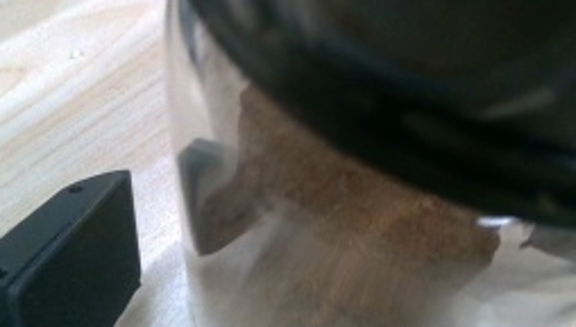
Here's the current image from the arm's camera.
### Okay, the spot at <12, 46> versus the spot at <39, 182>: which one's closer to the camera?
the spot at <39, 182>

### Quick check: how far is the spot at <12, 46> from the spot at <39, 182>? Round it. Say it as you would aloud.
two inches

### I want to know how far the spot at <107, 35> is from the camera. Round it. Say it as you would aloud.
six inches

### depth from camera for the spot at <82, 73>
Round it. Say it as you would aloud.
six inches

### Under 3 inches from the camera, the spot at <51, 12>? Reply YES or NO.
NO

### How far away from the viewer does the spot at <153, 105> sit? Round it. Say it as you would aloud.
five inches

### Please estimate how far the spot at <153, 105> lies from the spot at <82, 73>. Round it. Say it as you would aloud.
one inch

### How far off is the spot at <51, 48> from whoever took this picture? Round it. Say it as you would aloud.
six inches

